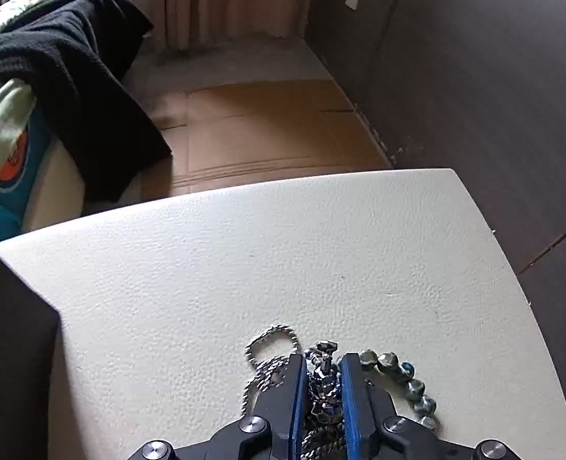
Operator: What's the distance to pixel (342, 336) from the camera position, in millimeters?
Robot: I'd estimate 137 mm.
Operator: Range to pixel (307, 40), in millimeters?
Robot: Its depth is about 1337 mm.
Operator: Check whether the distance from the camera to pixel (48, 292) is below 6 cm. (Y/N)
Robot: N.
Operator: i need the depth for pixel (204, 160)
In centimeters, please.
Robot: I'd estimate 83.3 cm.
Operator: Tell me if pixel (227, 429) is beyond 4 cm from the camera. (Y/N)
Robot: Y.
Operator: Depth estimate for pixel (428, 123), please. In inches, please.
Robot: 27.1 in, roughly.
